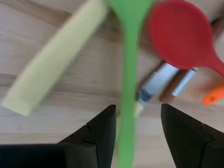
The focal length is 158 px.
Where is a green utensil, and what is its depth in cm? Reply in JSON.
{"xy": [129, 65], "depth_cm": 11.0}
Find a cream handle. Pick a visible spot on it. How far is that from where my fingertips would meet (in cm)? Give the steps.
Where the fingertips would meet: at (137, 109), depth ≈ 11.0 cm
Cream handle: at (54, 56), depth ≈ 9.6 cm
Forward = object depth - fingertip depth = 9.6 - 11.0 = -1.4 cm
Right of the fingertips ≈ -5.2 cm
Down from the fingertips ≈ -3.4 cm
Straight-line distance = sqrt(forward^2 + right^2 + down^2) = sqrt((-1.4)^2 + (-5.2)^2 + (-3.4)^2) = 6.4 cm
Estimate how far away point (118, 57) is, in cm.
11.5
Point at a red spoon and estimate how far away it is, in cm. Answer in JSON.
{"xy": [180, 33], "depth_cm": 11.1}
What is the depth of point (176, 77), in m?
0.145
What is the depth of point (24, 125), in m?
0.108
